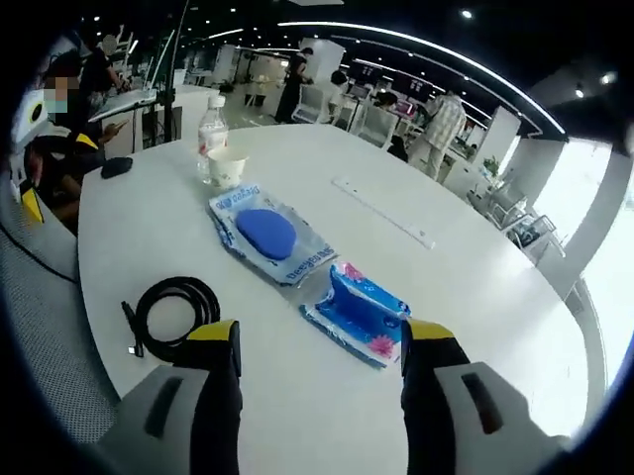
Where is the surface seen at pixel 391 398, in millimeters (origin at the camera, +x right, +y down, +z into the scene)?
(83, 193, 177)

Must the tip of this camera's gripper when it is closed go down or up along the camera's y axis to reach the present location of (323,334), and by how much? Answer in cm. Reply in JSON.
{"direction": "down", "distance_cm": 6.6}

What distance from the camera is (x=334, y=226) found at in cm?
39.2

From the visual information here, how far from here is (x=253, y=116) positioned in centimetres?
355.4

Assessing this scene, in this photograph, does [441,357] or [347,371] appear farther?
[347,371]

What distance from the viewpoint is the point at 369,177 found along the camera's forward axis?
62.0cm

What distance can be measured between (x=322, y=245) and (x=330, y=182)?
0.251 m

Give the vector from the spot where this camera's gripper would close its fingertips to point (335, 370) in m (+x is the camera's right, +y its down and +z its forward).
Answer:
(0.005, 0.097, 0.069)

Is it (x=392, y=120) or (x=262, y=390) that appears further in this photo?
(x=392, y=120)

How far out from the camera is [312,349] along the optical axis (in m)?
0.210

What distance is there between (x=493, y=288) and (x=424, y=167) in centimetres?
255.3

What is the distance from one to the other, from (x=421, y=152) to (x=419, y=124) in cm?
62.1

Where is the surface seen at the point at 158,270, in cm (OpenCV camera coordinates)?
(-21.7, 5.0, 21.5)

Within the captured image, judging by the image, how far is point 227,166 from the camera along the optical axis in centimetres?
31.0

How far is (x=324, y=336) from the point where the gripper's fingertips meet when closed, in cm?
12.0

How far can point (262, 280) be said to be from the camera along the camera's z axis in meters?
0.262

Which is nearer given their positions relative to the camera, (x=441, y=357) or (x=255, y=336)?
(x=441, y=357)

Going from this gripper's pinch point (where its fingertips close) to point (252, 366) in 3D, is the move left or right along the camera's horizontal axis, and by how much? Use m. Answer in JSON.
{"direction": "left", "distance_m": 0.082}

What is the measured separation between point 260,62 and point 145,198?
19.816ft

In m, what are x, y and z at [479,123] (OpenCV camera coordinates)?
(3.972, -2.750, 3.523)

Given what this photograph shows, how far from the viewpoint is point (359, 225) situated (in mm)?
416

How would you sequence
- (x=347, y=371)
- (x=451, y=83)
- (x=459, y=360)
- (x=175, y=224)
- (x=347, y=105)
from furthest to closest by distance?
1. (x=451, y=83)
2. (x=347, y=105)
3. (x=175, y=224)
4. (x=347, y=371)
5. (x=459, y=360)

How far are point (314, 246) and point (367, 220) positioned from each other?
0.172m

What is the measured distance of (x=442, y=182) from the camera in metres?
2.601

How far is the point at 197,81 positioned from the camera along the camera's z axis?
3887mm

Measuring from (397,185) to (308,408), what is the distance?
25.68 inches

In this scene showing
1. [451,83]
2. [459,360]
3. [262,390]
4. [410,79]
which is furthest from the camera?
[451,83]
